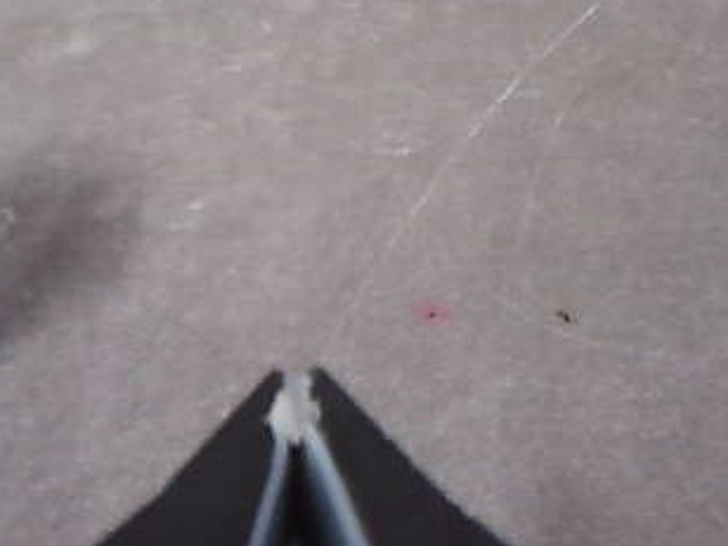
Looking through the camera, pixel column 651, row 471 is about 26.1cm away.
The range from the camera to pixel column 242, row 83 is 41.9cm.
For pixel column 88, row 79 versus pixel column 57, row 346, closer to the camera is pixel column 57, row 346.
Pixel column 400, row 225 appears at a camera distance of 34.0cm.
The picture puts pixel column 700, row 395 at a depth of 27.6cm.
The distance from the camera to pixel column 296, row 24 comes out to 45.3cm.
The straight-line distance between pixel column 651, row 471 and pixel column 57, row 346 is 16.8cm.
